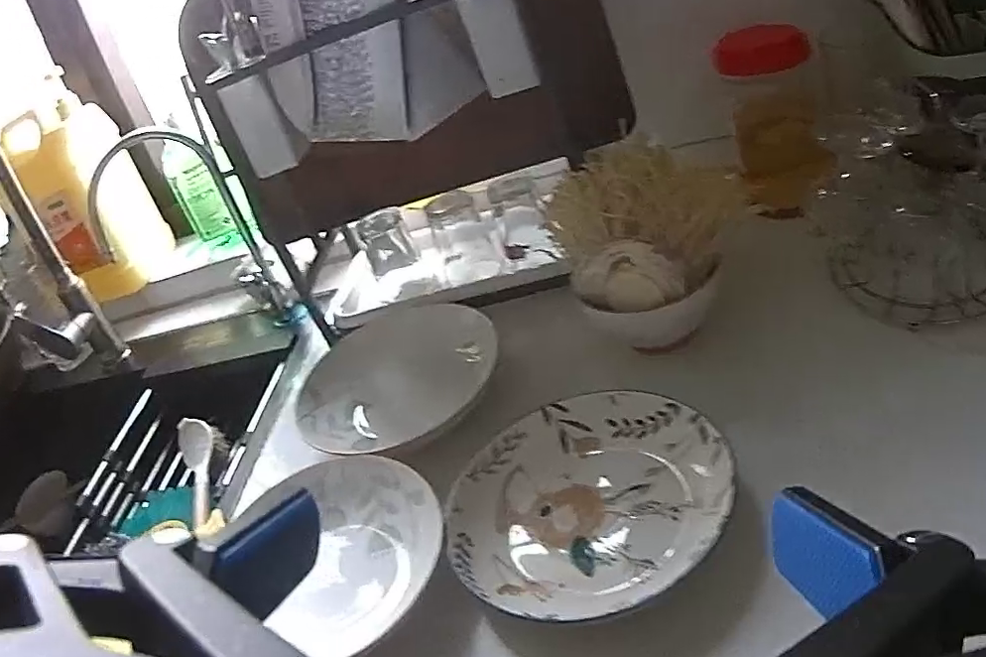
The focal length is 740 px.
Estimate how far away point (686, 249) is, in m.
0.532
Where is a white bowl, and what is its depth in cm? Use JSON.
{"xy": [653, 329], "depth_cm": 52.6}
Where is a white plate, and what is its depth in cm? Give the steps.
Position in the image: (597, 500)
Edge pixels: (447, 542), (733, 471)
Apparent span = √((733 − 447)² + (542 − 471)²) = 295 px
Real span ≈ 18.2 cm
Depth = focal length × real span / apparent span = 740 × 18.2 / 295 = 45.7 cm
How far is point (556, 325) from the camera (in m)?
0.638
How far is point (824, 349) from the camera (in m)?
0.519
